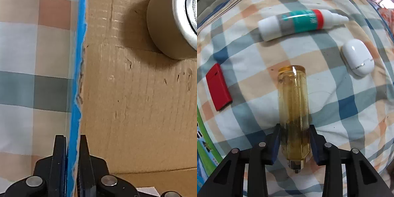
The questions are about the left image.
Query: How far from the camera would you say the cardboard box near (167, 94) is? A rough figure will do.
Result: It's roughly 20cm from the lens.
Query: What's the range from the camera to the silver jar near (190, 17)? A rough figure will do.
Result: About 14cm from the camera.
Query: Say whether the surface at (103, 80) is located less than 10cm from the camera that shot this. Yes or no?
Result: No.
Query: depth of the surface at (112, 151)
A rough figure will do.
Result: Around 19cm.
Query: Give me the range from the camera to the surface at (17, 85). A rough figure will do.
Result: Maybe 17cm.
Query: Along the viewing direction, how far away is the surface at (185, 97)? A rough figure will do.
Result: 20cm, roughly.
Query: Report the point-to-point distance between the cardboard box near (167, 94) and the surface at (142, 28). A rough figure will do.
Result: 7cm
